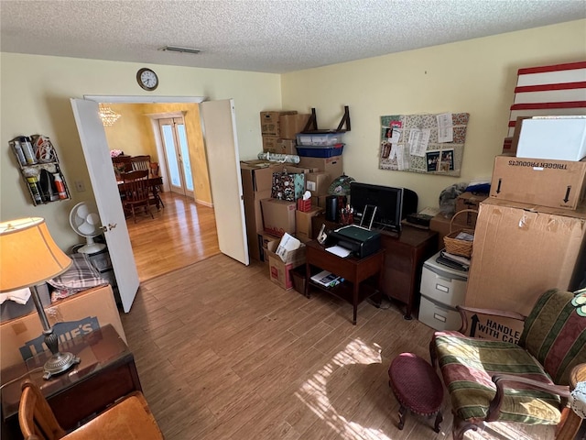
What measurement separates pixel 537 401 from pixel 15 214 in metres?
3.88

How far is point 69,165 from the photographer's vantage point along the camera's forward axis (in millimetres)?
2797

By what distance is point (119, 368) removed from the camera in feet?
5.03

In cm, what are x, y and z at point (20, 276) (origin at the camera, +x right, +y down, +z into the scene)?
(-115, 24, 125)

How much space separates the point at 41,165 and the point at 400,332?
3.42 meters

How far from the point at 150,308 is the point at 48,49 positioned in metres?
2.38

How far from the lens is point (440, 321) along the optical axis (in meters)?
2.46

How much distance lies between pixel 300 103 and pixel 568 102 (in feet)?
9.18

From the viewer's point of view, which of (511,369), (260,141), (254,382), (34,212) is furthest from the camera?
(260,141)

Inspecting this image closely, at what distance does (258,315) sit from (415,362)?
1.42 meters

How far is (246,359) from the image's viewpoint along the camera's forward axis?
2.27 meters

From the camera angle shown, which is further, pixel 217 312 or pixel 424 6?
pixel 217 312

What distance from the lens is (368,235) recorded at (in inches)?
100

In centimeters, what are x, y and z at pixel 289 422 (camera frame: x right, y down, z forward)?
(-2, 122, 179)

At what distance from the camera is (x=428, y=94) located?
9.34 ft

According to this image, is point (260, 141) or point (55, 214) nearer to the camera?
point (55, 214)

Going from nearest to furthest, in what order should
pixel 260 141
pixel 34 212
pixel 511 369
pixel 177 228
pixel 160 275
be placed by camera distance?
pixel 511 369 < pixel 34 212 < pixel 160 275 < pixel 260 141 < pixel 177 228

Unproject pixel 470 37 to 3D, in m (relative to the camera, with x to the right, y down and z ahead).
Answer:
(1.45, -1.50, 2.43)

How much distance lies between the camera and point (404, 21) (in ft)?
6.54

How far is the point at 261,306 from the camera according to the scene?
9.57 feet

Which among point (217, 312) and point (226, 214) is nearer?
point (217, 312)

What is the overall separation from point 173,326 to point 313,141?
2.56 meters

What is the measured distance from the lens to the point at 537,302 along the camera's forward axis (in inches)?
66.8
